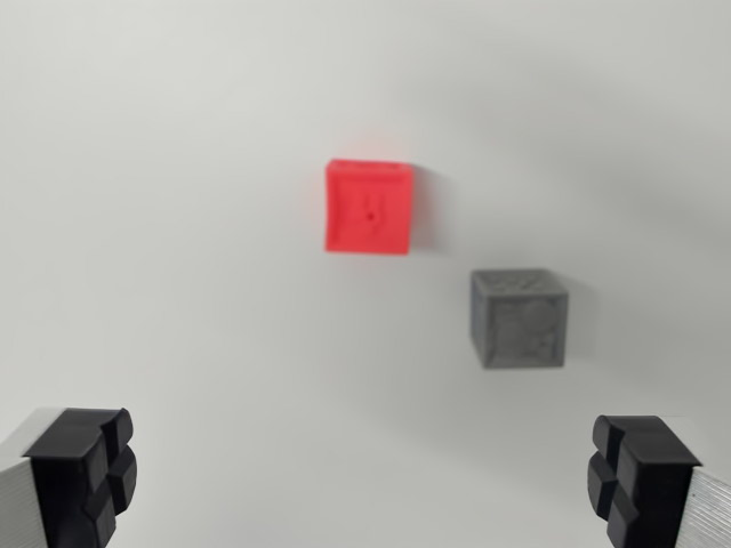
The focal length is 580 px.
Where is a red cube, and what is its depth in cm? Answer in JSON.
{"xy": [369, 193], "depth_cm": 35.9}
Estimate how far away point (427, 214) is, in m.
0.410
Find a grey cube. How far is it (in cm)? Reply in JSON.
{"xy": [519, 305], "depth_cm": 37.5}
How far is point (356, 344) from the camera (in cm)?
43.8
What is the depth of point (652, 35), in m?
0.378
